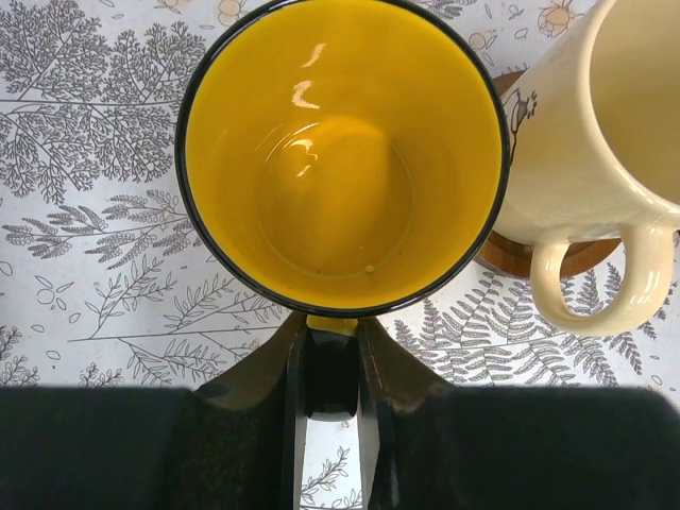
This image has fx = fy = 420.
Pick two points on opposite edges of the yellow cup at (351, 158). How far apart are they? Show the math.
True size ≈ 8.6 cm
Endpoints: (176, 158), (507, 158)
Size in pixels = 507 − 176 = 331 px
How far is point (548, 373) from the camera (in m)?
0.22
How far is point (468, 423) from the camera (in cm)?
3.2
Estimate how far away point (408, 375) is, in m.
0.08
